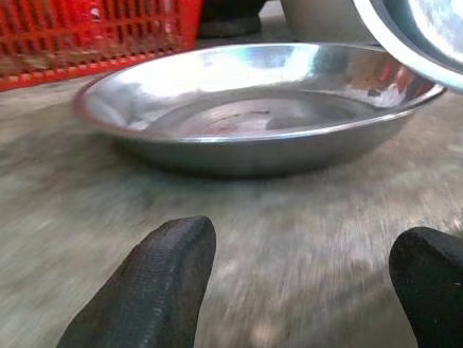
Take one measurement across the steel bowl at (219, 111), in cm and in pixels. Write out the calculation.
Actual span ≈ 14.4 cm
Edges: (79, 116), (420, 105)
Apparent span = sqrt((420 - 79)^2 + (116 - 105)^2) = 341 px
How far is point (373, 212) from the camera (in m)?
0.158
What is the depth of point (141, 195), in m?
0.178
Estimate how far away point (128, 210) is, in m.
0.168
